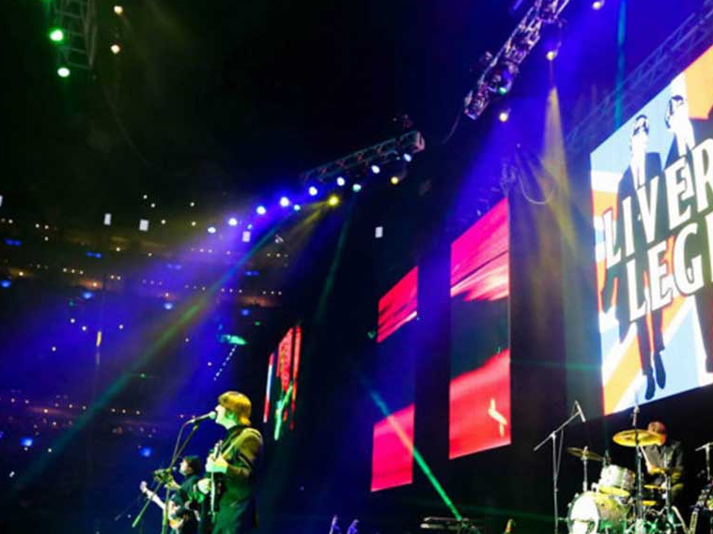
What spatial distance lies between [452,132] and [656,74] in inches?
161

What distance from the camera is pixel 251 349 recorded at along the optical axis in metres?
25.4

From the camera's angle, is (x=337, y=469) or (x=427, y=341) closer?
(x=427, y=341)

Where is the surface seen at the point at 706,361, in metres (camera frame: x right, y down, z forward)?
(2.92, 0.80, 6.28)

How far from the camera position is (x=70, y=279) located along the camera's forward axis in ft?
79.3

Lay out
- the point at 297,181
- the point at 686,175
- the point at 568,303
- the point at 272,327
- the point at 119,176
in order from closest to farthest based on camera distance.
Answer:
the point at 686,175 < the point at 568,303 < the point at 297,181 < the point at 119,176 < the point at 272,327

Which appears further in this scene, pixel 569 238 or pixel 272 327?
pixel 272 327

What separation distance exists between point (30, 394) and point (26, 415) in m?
2.34

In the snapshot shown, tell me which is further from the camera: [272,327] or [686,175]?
[272,327]

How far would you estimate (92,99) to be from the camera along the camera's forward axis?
13.6 m

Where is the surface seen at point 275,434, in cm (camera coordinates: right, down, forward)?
(-223, 463, 1979)

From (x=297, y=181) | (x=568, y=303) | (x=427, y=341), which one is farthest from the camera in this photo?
(x=297, y=181)

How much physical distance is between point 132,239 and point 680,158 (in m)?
19.7

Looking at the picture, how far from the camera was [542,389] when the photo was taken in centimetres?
948

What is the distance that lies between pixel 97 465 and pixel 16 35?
55.8 ft

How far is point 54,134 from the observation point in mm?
16066

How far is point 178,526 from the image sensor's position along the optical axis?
7.42m

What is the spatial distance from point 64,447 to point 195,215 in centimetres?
990

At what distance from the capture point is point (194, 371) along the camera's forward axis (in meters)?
28.7

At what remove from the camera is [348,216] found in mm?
16401

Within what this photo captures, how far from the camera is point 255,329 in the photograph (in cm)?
2473

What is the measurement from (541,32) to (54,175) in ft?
49.2

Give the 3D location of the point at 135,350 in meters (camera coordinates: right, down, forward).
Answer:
(-8.79, 3.33, 28.31)
